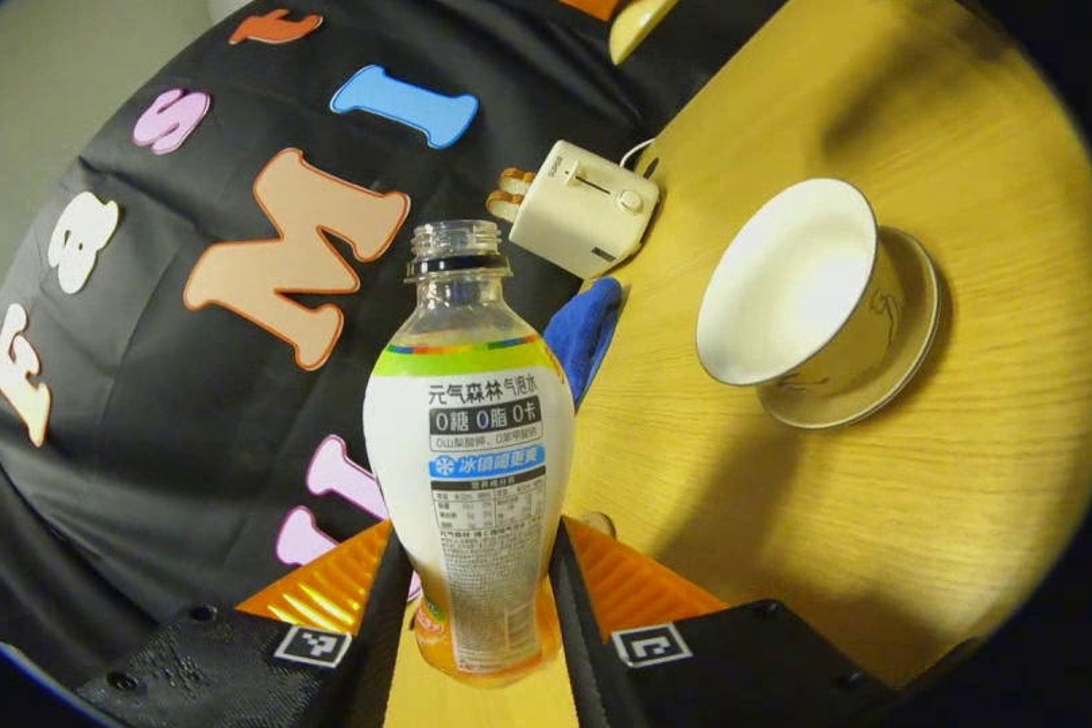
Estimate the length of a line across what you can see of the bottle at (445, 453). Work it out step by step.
Actual size: about 4.9 cm
Edges: (368, 453), (572, 453)
Size in pixels = 572 - 368 = 204 px
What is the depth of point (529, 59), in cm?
74.1
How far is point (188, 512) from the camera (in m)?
0.571
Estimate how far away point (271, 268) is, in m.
0.652
